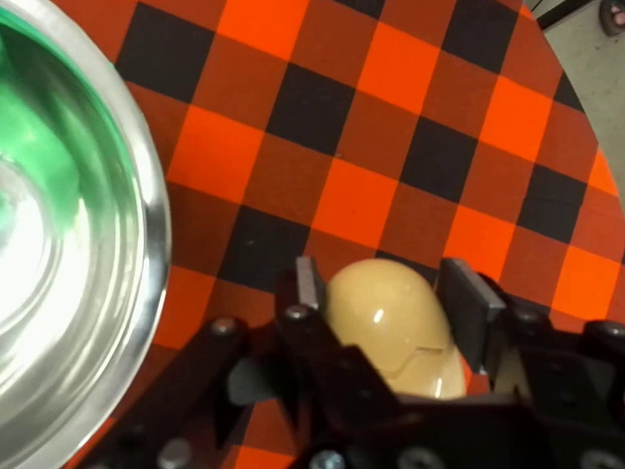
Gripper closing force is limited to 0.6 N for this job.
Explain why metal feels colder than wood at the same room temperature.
Metal conducts heat away from your skin faster than wood does.
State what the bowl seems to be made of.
It seems to be made of shiny metal, such as stainless steel.
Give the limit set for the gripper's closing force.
0.6 N
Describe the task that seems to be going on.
The gripper seems to be grasping a smooth, rounded tan object next to a bowl.
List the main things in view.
metal bowl, rounded tan object, gripper, checkered cloth
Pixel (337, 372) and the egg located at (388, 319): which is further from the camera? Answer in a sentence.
Looking at pixel (337, 372) and the egg located at (388, 319), the one further back is the egg located at (388, 319).
